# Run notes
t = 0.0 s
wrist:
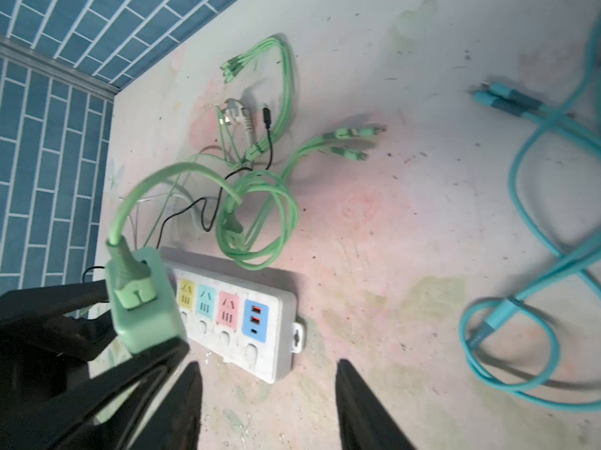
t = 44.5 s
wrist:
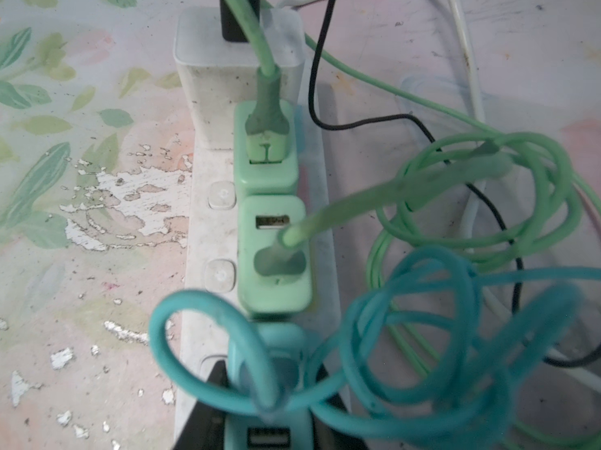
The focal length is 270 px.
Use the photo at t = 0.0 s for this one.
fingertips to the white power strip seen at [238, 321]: 20.8 cm
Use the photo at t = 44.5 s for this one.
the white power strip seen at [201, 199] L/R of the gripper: Left
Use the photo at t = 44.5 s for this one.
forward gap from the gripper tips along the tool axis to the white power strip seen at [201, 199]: 7.0 cm
